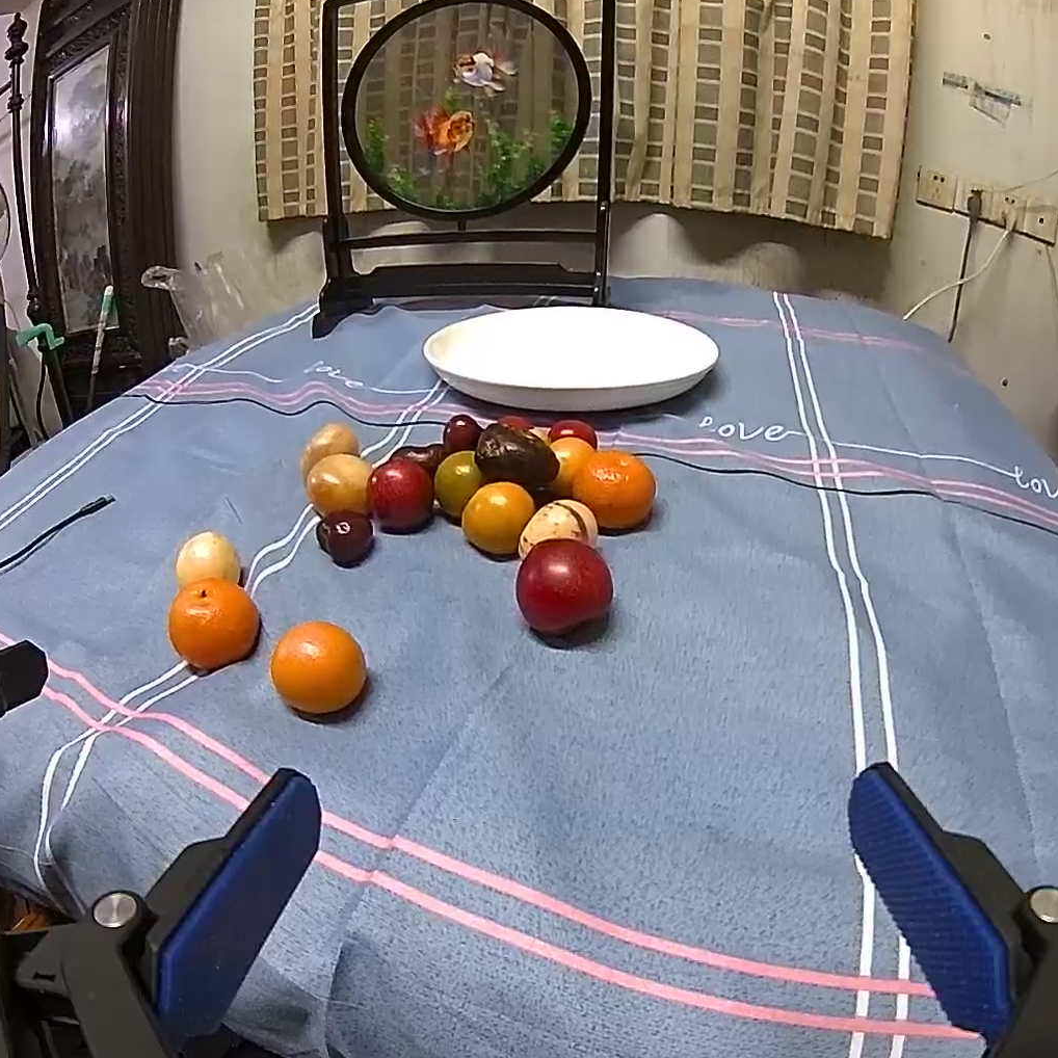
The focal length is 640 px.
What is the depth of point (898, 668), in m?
0.261
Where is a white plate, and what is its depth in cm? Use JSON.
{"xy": [556, 359], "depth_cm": 56.5}
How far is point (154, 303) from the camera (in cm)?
125.7
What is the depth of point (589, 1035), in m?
0.142
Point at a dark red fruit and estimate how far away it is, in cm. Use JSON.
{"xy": [562, 588], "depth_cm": 26.4}
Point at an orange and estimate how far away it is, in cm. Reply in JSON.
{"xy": [320, 672], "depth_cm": 22.9}
